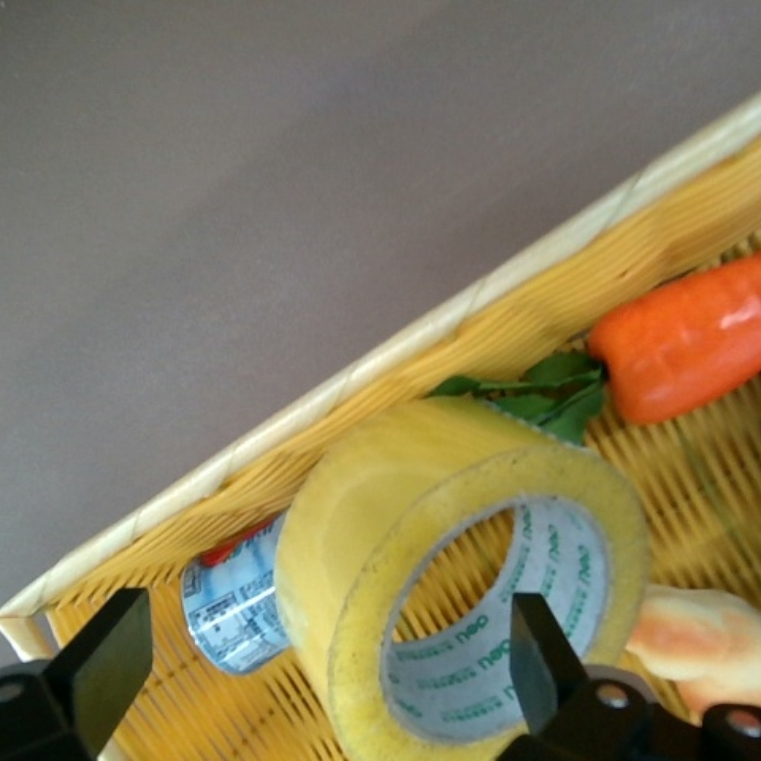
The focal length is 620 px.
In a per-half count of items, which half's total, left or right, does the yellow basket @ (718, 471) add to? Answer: Right
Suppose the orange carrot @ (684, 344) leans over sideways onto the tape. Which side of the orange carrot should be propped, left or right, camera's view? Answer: Left
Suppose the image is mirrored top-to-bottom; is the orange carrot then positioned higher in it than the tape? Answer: No
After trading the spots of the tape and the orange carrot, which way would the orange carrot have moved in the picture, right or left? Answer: Left
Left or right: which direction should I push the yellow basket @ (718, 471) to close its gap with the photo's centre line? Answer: Left
